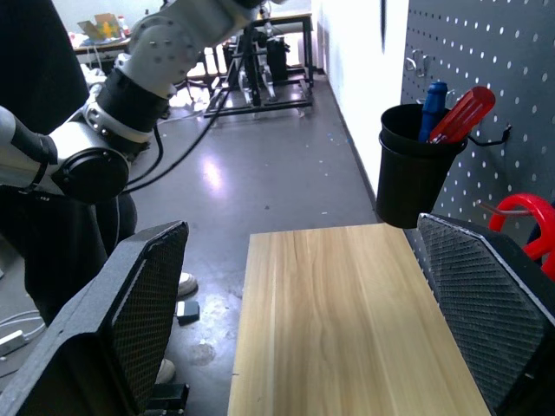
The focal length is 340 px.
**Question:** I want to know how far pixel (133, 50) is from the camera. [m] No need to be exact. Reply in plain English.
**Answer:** The depth of pixel (133, 50) is 0.29 metres.

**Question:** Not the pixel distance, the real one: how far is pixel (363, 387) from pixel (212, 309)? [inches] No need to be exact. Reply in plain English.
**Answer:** The direct distance between pixel (363, 387) and pixel (212, 309) works out to 41 inches.

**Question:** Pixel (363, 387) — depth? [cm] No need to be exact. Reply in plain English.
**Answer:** The estimated depth of pixel (363, 387) from the camera is 39 centimetres.

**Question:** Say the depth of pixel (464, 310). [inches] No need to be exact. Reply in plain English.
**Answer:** Pixel (464, 310) sits 3 inches from the camera.

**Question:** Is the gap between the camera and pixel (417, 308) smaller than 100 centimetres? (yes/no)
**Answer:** Yes

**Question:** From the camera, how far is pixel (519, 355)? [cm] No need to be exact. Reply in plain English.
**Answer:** The distance between the lens and pixel (519, 355) is 6 centimetres.

